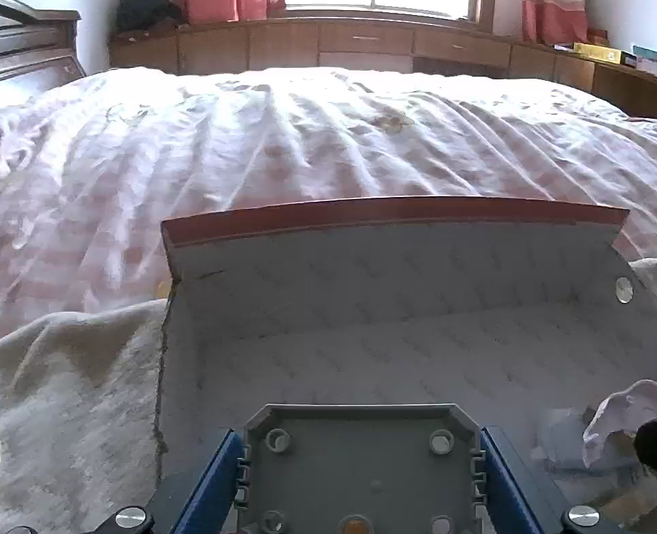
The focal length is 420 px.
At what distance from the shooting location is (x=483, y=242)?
0.230 m

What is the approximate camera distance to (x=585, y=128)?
1.898 feet

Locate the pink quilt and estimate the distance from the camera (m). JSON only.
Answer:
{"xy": [292, 140], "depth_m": 0.440}

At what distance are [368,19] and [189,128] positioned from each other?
1.953m

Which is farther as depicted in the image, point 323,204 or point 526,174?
point 526,174

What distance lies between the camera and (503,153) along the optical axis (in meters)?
0.461

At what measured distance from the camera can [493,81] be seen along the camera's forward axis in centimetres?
130.0

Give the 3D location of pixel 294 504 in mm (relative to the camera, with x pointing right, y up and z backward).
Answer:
(-10, -63, -99)

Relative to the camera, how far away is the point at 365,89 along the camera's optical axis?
39.50 inches

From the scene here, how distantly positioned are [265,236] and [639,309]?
0.781 feet

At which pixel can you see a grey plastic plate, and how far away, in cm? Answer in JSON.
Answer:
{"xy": [360, 479], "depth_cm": 10.0}

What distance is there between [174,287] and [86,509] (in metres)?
0.128

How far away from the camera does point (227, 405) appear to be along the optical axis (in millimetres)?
215

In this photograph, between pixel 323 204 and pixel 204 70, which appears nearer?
pixel 323 204

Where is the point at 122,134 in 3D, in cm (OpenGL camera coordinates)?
(-30.2, 20.2, -54.1)

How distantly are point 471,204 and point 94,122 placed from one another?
69.5 cm

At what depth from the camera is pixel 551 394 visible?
0.217 meters

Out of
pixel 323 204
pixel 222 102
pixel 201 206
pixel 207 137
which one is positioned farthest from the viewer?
pixel 222 102

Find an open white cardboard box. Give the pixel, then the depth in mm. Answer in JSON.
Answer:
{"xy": [402, 304], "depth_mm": 255}

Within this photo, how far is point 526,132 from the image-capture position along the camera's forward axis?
507 mm

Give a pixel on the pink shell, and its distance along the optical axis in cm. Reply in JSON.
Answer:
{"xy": [632, 413], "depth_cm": 12.5}
